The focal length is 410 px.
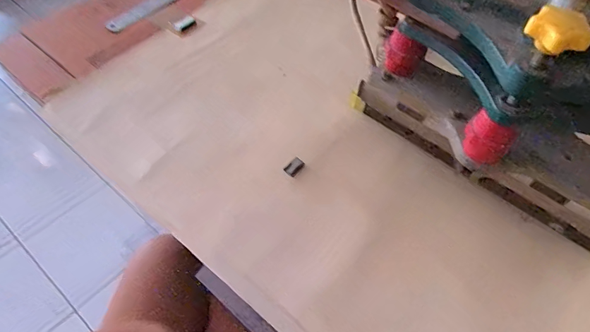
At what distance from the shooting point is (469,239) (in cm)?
39.0

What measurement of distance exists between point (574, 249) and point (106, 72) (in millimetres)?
553

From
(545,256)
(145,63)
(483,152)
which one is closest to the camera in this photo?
(483,152)

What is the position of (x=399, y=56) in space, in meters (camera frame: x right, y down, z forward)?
(0.102, -0.108, 0.397)

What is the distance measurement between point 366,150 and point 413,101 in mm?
79

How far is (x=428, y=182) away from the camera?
0.42 meters

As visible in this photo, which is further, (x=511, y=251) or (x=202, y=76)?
(x=202, y=76)

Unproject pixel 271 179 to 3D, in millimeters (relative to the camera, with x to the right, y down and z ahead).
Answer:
(-25, 14, 427)

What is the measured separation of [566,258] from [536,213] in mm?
49

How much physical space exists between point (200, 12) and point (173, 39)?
0.07 meters

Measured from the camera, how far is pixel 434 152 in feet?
1.38

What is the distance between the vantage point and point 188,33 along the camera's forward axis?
58.2 cm

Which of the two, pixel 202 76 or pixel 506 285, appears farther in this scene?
pixel 202 76

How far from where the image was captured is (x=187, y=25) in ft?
1.92

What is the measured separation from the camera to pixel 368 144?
1.494ft

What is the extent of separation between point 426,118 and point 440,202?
0.282ft

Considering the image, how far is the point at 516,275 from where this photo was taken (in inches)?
14.61

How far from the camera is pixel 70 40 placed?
690 mm

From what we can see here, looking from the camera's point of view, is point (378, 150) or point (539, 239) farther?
point (378, 150)

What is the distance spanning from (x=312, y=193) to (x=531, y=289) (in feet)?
0.72

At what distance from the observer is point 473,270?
1.239 feet

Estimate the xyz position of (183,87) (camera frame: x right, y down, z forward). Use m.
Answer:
(-0.147, -0.103, 0.533)

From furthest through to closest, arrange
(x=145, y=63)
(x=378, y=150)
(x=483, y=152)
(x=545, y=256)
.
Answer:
(x=145, y=63)
(x=378, y=150)
(x=545, y=256)
(x=483, y=152)
